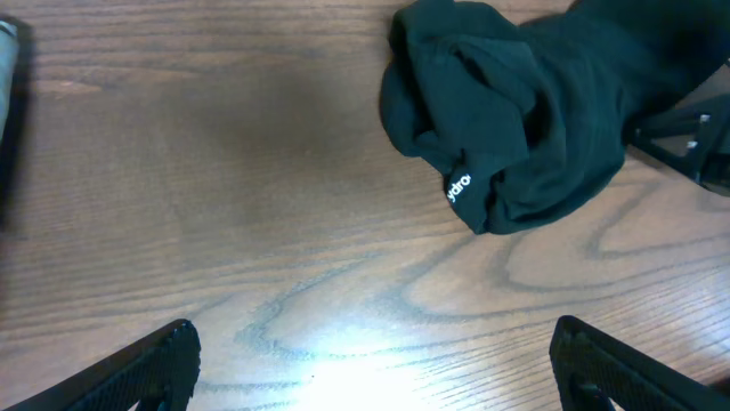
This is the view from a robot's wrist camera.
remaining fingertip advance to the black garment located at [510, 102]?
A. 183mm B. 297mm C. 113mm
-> A.
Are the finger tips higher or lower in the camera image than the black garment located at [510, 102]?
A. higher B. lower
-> B.
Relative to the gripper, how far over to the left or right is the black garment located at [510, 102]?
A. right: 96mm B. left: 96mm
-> A.
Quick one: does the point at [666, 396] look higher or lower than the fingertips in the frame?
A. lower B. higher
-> A.
